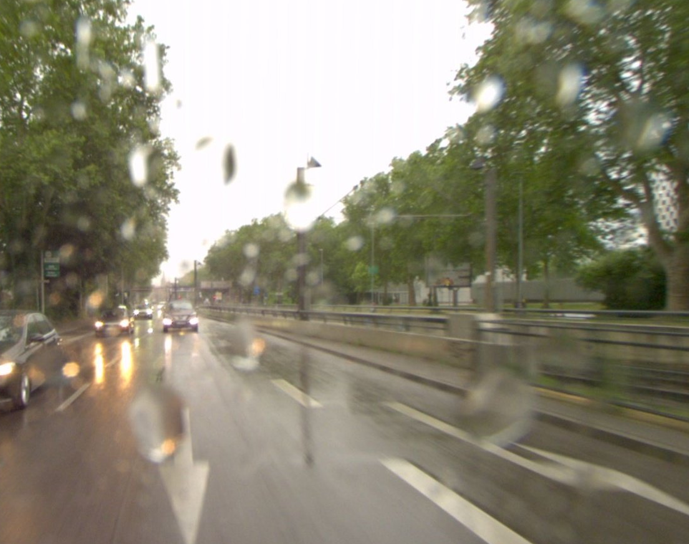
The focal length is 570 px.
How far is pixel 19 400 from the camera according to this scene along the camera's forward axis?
737 cm

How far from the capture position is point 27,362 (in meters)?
7.84

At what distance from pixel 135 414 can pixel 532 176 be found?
43329mm

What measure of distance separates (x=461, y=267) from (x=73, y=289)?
3374cm

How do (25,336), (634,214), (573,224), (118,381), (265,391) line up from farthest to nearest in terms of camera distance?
(573,224) → (634,214) → (118,381) → (265,391) → (25,336)

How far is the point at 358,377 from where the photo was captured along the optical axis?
40.5ft

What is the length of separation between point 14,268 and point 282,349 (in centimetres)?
2700

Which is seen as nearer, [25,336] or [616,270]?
[25,336]

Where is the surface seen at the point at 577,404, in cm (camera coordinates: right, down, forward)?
(311, 194, 942)

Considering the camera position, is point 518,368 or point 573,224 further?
point 573,224

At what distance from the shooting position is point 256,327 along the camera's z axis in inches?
1210

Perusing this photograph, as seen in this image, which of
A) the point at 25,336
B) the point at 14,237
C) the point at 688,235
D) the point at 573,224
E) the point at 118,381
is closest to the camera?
the point at 25,336

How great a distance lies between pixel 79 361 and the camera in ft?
50.7

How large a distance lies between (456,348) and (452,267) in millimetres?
43660

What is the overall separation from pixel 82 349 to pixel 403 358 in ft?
38.4

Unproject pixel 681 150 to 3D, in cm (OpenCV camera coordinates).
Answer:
(1514, -568, 3396)

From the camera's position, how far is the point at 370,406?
9.05 m

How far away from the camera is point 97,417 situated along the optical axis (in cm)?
781

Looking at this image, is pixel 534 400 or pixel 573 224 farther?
pixel 573 224

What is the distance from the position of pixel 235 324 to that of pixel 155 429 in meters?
29.5

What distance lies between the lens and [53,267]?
111ft

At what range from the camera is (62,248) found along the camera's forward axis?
128 ft

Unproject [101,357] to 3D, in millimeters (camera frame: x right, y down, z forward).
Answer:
(-7372, 2610, 15987)
